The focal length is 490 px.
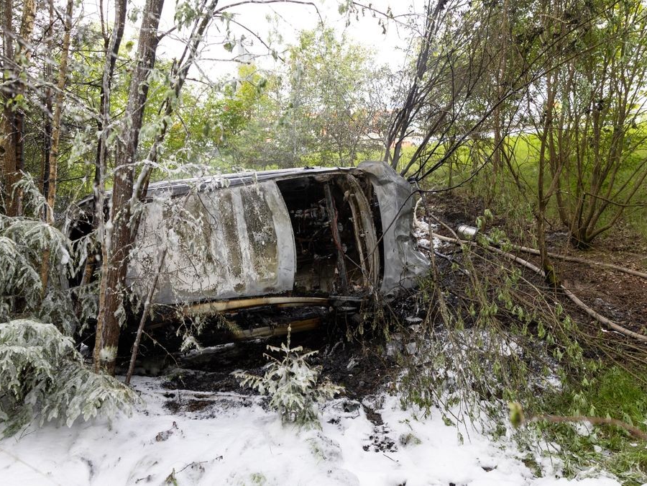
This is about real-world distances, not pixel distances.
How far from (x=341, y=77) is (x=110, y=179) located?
9.29 meters

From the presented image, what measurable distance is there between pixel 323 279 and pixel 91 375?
313cm

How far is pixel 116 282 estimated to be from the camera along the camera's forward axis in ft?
11.9

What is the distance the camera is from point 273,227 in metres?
4.53

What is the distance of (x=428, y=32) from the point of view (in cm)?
500

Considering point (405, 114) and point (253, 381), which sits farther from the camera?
point (405, 114)

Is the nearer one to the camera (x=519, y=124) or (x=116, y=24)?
(x=116, y=24)

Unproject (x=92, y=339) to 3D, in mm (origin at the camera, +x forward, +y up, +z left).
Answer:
(4284, -822, 1963)

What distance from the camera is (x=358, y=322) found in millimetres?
5096

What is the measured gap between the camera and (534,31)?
492 centimetres

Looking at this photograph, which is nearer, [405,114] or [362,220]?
[362,220]

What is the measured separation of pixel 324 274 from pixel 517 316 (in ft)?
7.63

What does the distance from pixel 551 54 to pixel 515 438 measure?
3739 mm

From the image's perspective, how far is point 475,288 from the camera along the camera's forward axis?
418 centimetres

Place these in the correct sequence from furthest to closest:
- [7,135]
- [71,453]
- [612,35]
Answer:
[612,35], [7,135], [71,453]

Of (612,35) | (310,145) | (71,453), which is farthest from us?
(310,145)

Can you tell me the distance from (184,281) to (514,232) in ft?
11.3

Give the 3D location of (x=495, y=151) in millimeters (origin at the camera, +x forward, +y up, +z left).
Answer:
(5167, 991, -1871)

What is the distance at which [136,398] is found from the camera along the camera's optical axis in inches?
134

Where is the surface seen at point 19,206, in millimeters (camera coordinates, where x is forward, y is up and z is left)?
(3871, 280, 2315)

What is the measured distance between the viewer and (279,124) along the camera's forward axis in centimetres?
351

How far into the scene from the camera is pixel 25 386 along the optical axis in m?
3.39

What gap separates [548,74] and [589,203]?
237 centimetres
